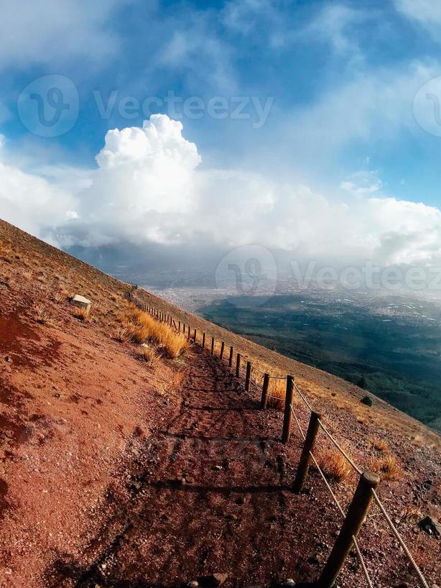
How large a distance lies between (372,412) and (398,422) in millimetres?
2227

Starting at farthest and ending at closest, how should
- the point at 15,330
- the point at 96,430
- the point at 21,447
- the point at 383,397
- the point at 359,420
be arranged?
the point at 383,397 > the point at 359,420 > the point at 15,330 > the point at 96,430 > the point at 21,447

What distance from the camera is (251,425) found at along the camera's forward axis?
30.4ft

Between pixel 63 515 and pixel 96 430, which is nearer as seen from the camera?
pixel 63 515

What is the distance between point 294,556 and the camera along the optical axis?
4632 millimetres

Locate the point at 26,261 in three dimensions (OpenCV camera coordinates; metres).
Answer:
(-12.89, -2.12, 20.32)

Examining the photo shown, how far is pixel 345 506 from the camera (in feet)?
19.4

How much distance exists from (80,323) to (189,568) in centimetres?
1102

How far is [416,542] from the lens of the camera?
5624mm

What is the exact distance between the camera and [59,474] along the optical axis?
18.0ft

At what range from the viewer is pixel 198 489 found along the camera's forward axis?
6.23 m

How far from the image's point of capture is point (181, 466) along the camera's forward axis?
273 inches

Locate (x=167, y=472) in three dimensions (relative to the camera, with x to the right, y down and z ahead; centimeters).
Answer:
(-113, 378, 664)

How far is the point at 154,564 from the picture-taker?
4445mm

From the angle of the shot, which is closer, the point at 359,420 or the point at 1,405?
the point at 1,405

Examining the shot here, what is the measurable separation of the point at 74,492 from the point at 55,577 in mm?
1453

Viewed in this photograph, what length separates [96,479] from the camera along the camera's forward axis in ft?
19.4

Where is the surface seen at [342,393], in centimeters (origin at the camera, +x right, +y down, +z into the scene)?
(1234, 1021, 3243)

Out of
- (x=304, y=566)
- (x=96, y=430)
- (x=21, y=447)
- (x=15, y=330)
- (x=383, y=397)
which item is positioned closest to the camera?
(x=304, y=566)

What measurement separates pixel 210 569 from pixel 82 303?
1374 cm

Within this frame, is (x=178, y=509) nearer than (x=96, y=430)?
Yes

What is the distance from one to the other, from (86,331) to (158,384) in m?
4.17

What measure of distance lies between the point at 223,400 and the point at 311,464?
487 cm
